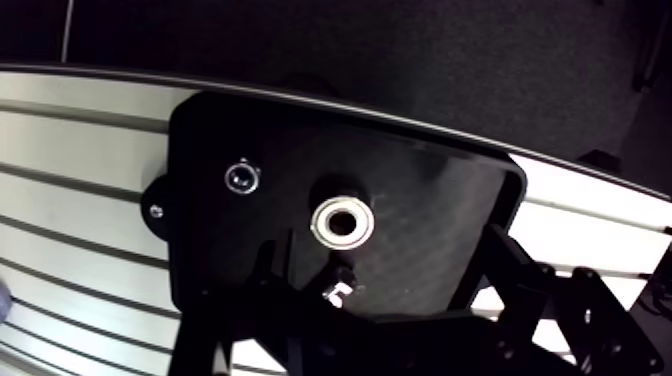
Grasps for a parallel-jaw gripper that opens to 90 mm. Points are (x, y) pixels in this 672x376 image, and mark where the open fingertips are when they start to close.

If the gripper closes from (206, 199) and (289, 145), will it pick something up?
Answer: Yes

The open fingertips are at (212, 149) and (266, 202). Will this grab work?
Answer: Yes

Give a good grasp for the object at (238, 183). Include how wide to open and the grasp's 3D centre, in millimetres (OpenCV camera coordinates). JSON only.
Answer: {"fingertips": [[223, 136], [265, 205]], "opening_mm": 46, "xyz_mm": [-41, -11, 206]}

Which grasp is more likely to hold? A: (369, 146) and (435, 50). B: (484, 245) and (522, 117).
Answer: B

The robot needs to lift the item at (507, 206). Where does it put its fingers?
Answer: [[471, 210], [534, 128]]

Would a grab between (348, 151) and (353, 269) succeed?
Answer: No

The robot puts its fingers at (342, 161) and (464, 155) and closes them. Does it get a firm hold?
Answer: No

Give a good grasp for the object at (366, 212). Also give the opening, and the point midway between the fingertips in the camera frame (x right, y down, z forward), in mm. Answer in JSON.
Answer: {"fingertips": [[293, 220], [390, 212]], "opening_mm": 55, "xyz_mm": [12, 14, 218]}

